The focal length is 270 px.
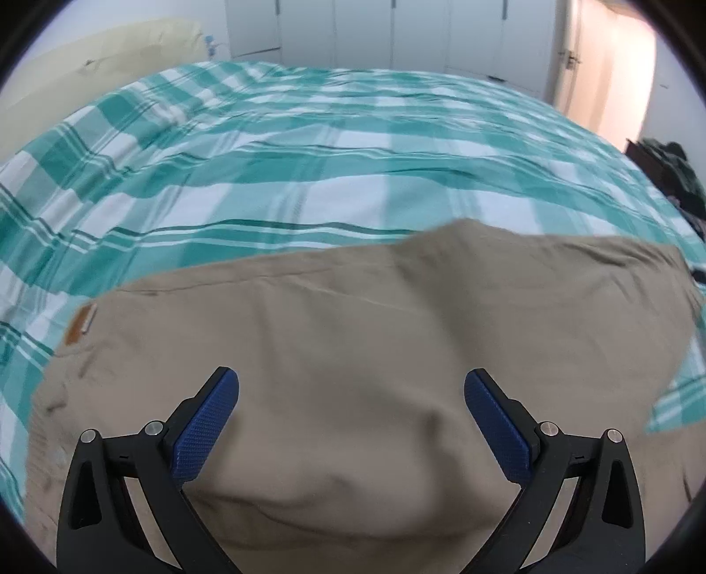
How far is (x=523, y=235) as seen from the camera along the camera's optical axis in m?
0.219

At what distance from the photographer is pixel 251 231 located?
224mm

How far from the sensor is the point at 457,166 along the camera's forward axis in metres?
0.297

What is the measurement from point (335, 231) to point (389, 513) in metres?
0.202

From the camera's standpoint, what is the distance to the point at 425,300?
176mm

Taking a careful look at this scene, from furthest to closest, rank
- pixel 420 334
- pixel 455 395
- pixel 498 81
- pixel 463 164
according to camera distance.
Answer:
pixel 498 81 > pixel 463 164 > pixel 420 334 > pixel 455 395

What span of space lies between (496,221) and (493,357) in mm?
145

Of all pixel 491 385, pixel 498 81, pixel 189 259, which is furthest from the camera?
pixel 498 81

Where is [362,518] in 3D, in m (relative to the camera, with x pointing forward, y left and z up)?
(0.094, -0.006, -0.104)

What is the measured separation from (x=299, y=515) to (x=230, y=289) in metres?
0.159

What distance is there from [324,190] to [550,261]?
22.9 cm

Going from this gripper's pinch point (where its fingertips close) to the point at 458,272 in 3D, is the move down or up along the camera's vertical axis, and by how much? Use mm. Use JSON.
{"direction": "up", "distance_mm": 48}

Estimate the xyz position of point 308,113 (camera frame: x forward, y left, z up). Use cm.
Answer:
(44.6, 8.0, 34.8)

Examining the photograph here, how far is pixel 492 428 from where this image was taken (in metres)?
0.077

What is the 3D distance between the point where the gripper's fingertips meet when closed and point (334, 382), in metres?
0.028

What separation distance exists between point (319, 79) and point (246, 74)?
0.265m

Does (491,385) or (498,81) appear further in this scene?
(498,81)

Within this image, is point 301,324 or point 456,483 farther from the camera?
point 301,324

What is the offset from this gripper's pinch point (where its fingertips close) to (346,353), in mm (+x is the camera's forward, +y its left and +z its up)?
(31, 1, -2)

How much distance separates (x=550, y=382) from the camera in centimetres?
13.5

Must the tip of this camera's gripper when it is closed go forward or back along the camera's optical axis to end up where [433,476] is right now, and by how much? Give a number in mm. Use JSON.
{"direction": "back", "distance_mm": 23}

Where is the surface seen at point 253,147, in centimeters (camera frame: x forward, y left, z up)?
(33.1, 13.5, 20.4)

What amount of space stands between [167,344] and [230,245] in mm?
99

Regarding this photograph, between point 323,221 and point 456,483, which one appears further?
point 323,221

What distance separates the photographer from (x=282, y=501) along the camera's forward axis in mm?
99

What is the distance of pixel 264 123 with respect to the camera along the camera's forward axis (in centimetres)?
40.4

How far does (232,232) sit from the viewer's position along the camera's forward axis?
0.736ft
